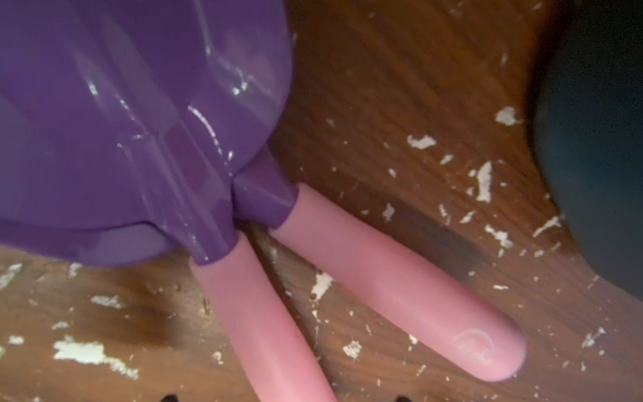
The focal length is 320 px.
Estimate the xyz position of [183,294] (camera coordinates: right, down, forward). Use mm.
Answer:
(-46, 29, 99)

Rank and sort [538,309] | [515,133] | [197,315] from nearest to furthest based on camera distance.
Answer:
[197,315] < [515,133] < [538,309]

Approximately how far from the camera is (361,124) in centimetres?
10.2

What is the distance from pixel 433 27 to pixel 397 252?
6.4 cm

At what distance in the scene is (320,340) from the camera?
0.132 m

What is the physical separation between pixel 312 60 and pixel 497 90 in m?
0.069

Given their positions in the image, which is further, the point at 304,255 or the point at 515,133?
the point at 515,133

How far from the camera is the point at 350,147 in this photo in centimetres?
10.4

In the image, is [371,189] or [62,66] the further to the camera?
[371,189]

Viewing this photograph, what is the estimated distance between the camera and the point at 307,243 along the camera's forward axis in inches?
3.69

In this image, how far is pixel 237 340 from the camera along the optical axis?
9.3 centimetres

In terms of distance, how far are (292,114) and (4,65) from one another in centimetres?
6.4

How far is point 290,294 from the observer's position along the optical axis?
0.383 ft

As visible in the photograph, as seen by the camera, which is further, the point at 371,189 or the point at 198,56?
the point at 371,189

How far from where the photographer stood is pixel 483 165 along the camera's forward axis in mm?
130

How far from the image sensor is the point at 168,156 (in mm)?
71

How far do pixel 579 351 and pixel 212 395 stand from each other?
0.248m

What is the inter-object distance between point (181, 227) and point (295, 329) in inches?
1.86

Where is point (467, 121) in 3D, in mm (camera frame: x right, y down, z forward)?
(49, -26, 119)

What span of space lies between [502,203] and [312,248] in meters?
0.092

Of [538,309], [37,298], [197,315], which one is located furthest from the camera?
[538,309]

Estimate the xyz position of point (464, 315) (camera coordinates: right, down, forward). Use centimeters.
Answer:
(4.4, 3.4, 10.7)

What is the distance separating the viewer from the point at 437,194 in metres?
0.127
